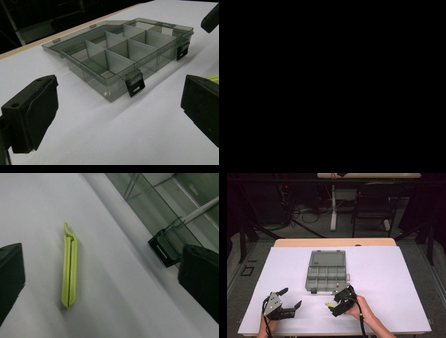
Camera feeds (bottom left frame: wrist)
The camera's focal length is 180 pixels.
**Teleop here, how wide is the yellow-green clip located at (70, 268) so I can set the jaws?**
1.0 cm, roughly.

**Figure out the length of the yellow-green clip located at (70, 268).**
I'd guess 5.8 cm.

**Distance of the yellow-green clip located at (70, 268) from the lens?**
That's 13.5 cm.

